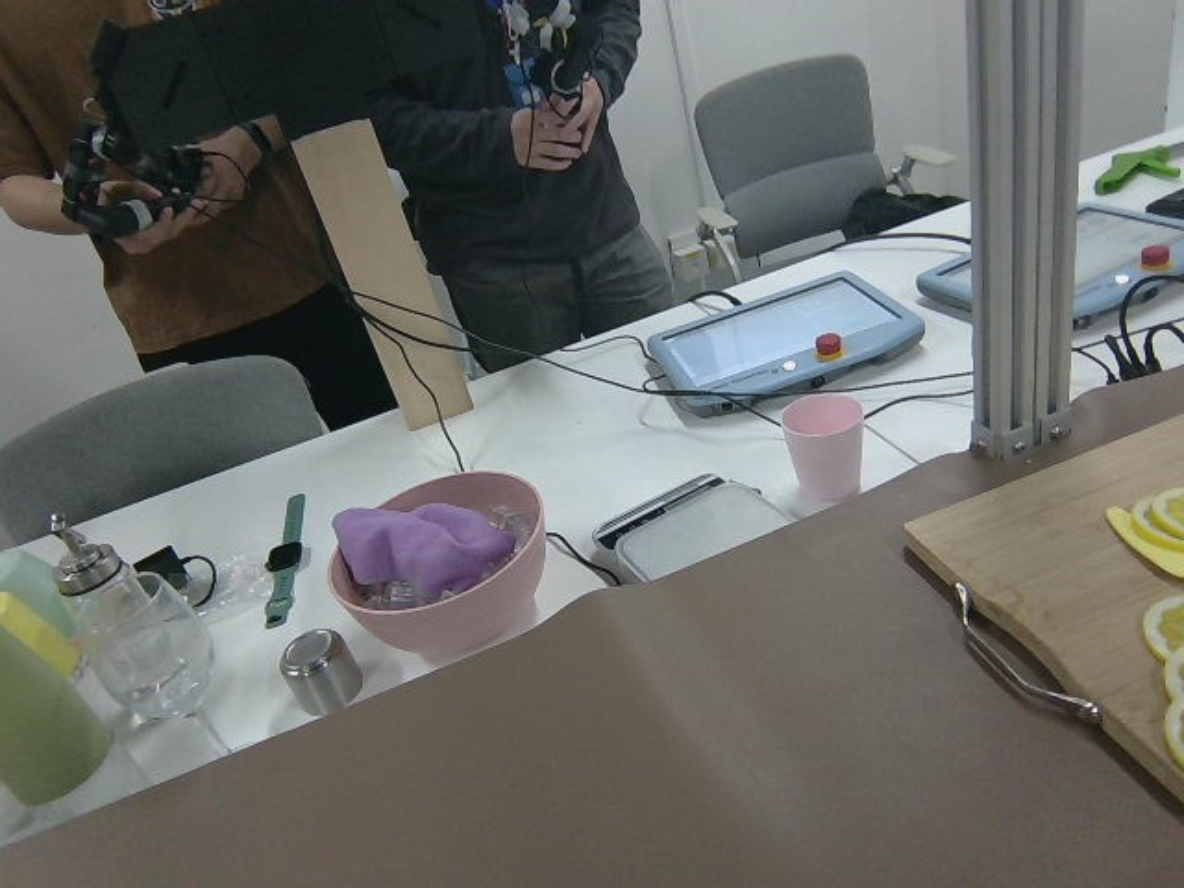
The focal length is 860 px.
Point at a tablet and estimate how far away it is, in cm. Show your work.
Pixel: (759, 350)
Edge pixels: (671, 383), (900, 304)
Apparent size = √((900 - 671)² + (383 - 304)²) = 242 px
True size ≈ 29.6 cm
Depth = focal length · true size / apparent size = 860 · 29.6 / 242 = 105.2 cm
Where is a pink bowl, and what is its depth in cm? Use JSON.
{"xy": [457, 624], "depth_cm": 68.3}
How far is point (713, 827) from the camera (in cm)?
45.0
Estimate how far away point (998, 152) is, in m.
0.52
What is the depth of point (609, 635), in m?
0.58
